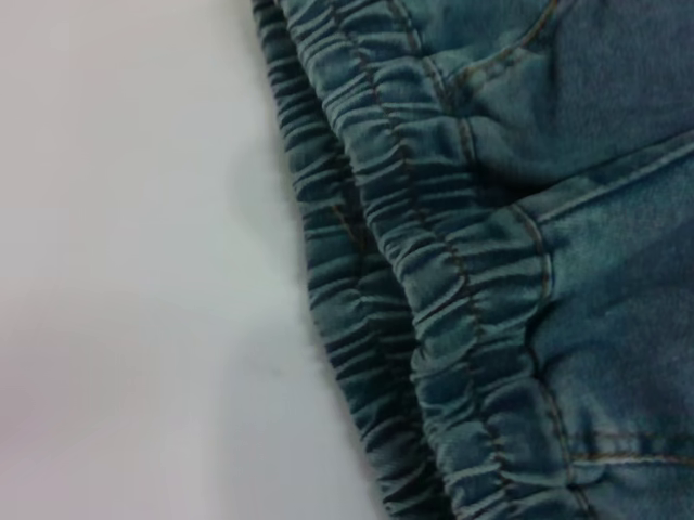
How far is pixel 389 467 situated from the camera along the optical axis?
20.0 cm

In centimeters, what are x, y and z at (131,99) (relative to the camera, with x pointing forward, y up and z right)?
(23.9, 5.9, -7.5)

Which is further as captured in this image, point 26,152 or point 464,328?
point 26,152

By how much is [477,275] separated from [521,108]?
0.066 meters

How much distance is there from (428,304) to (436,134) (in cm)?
6.0

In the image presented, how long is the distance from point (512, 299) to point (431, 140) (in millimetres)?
58

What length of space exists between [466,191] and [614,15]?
9.1 cm

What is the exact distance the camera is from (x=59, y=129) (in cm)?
23.7

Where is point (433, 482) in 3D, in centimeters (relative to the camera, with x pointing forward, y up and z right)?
(19.7, -6.5, 2.8)

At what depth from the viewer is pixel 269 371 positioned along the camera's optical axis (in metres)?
0.212

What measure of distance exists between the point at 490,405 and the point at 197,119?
14.0 centimetres

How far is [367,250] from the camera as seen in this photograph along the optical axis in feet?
0.704

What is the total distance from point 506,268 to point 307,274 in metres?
0.065

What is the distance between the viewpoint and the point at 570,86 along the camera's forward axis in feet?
0.745

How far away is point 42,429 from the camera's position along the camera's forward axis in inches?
8.22

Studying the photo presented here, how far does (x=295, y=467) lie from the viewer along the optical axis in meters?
0.204

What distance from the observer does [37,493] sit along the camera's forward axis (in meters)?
0.204

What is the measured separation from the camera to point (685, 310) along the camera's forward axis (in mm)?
210

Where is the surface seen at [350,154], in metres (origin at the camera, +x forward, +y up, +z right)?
(0.211, 0.035, 0.004)
